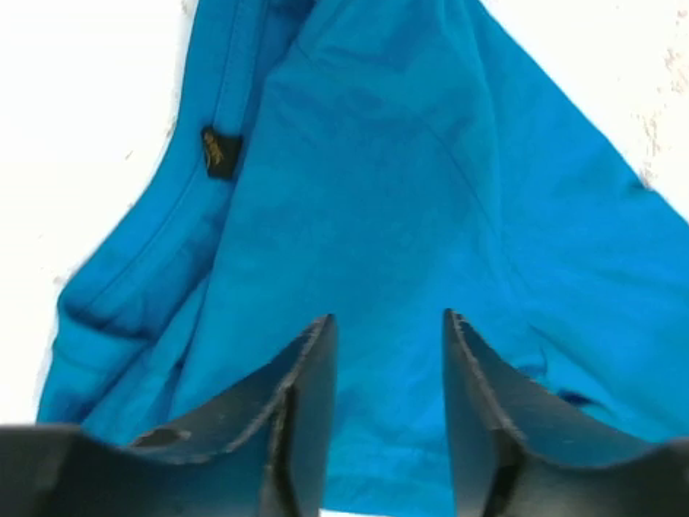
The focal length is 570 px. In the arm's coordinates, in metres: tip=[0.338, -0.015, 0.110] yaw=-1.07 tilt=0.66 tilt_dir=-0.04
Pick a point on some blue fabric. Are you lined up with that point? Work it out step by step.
Blue fabric: at (421, 175)
Where the gripper would land if lowered straight down: (304, 237)
Offset right in the image ≈ 0.050 m
Offset up in the image ≈ 0.021 m
Image right, in the arm's axes = (cos(yaw), sin(yaw)) = (cos(-1.07), sin(-1.07)) = (0.480, -0.877)
Image up, in the arm's axes = (-sin(yaw), cos(yaw)) = (0.877, 0.480)
Move = offset right · image right + offset up · image up = 0.050 · (0.480, -0.877) + 0.021 · (0.877, 0.480) = (0.042, -0.034) m
New position = tip + move = (0.338, -0.015) + (0.042, -0.034) = (0.380, -0.049) m
Distance to move = √(0.042² + (-0.034)²) = 0.054 m
Lined up (within 0.02 m)? 0.054 ≥ 0.02, so no
